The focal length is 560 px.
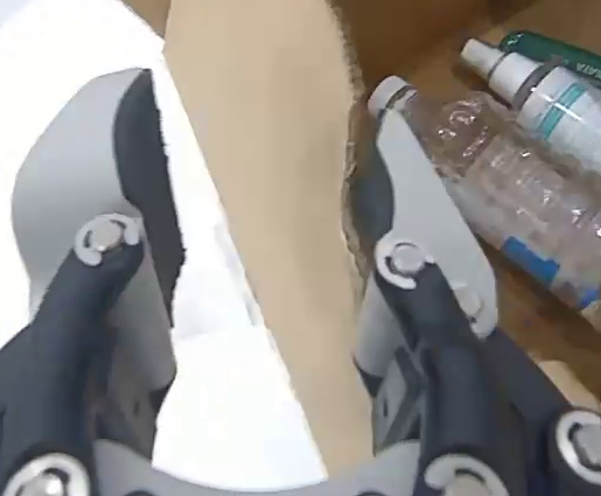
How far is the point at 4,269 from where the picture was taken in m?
0.502

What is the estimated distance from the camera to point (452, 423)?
7.4 cm

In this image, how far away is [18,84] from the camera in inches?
20.28

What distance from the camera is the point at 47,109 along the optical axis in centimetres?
49.6

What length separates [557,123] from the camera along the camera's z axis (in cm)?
27.7

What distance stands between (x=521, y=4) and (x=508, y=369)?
30.5 centimetres

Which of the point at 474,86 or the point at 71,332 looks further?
the point at 474,86

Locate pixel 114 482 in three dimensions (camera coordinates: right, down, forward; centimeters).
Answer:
(-2.1, 2.6, 6.7)

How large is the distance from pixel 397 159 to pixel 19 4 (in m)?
1.629

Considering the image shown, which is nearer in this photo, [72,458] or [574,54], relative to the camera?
[72,458]

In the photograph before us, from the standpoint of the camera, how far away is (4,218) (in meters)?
0.508

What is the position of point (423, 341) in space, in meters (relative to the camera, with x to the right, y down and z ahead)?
(0.017, 0.013, 0.083)

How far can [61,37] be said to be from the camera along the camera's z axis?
1.627 ft

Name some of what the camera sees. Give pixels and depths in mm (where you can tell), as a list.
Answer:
- clear plastic bottle (563, 235)
- white spray bottle (587, 124): 270 mm

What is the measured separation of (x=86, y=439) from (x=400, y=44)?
0.307m

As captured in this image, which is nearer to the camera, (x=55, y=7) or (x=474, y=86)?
(x=474, y=86)

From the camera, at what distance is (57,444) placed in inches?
2.58

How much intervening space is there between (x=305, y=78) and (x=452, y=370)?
9.7 cm
